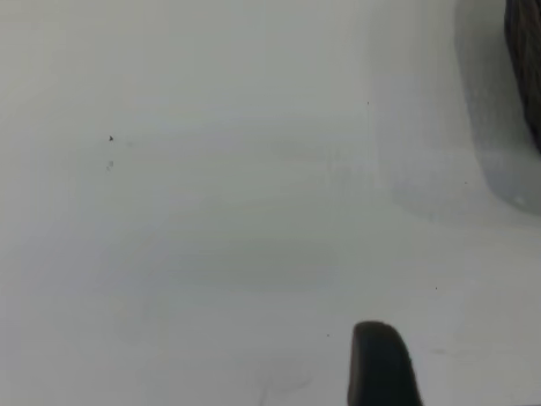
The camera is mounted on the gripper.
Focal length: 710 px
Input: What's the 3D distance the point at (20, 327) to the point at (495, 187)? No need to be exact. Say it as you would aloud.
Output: three hundred twenty-one millimetres
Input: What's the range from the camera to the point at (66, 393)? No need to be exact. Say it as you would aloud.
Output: four hundred fifteen millimetres
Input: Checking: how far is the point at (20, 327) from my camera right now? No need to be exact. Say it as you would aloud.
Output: four hundred thirty-four millimetres
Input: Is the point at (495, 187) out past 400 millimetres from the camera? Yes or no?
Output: yes
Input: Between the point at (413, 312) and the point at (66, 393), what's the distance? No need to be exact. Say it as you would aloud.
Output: two hundred fourteen millimetres
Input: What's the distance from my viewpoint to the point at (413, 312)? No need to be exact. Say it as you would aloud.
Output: four hundred thirty-nine millimetres
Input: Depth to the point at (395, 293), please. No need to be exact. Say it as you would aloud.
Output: four hundred forty-six millimetres
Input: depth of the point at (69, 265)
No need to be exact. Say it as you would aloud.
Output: four hundred fifty-four millimetres
